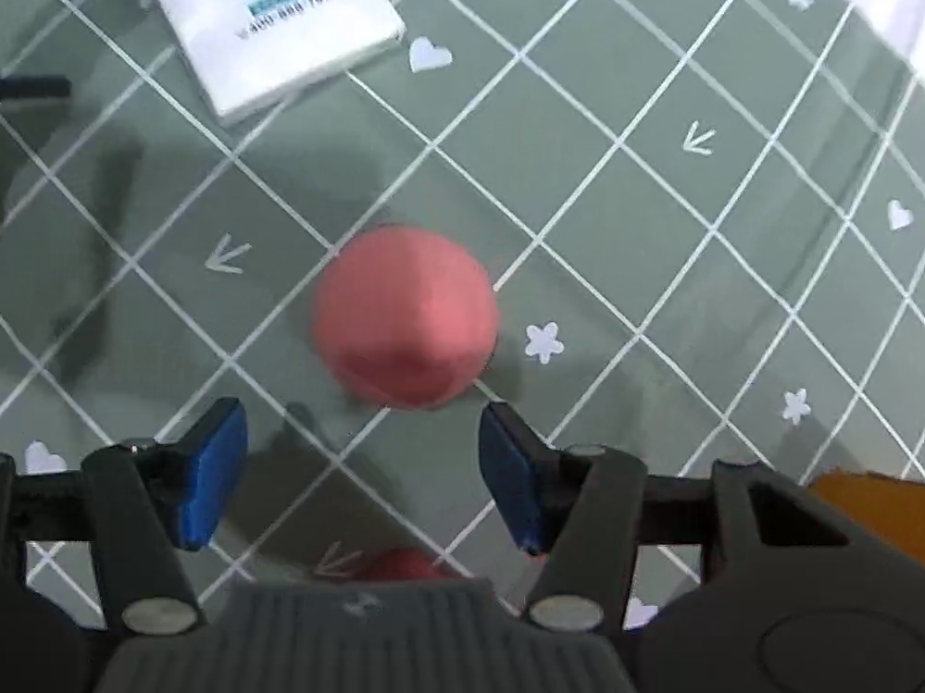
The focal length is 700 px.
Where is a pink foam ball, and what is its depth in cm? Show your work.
Pixel: (405, 318)
Edge pixels: (323, 273), (486, 366)
Span in pixels = sqrt((486 - 323)^2 + (366 - 273)^2) = 188 px
True span ≈ 5.1 cm
Depth = focal length * true span / span in pixels = 700 * 5.1 / 188 = 19.0 cm
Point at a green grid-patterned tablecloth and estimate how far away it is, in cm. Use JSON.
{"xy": [655, 73], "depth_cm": 23.1}
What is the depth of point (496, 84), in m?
0.229
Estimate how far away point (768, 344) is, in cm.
21.5
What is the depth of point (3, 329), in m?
0.215
